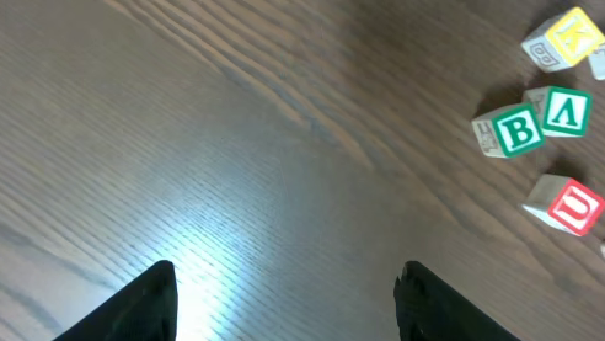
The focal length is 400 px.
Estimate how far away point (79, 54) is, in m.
0.309
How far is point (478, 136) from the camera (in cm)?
29.8
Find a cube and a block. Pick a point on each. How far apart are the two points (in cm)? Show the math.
Cube: pixel (566, 38), depth ≈ 26.9 cm
Block: pixel (563, 202), depth ≈ 27.1 cm
Difference across the image ≈ 11.1 cm
Depth difference = 27.1 - 26.9 = 0.2 cm
Distance = √(difference across the image² + depth difference²) = √(11.1² + 0.2²) = 11.1 cm
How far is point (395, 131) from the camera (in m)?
0.303
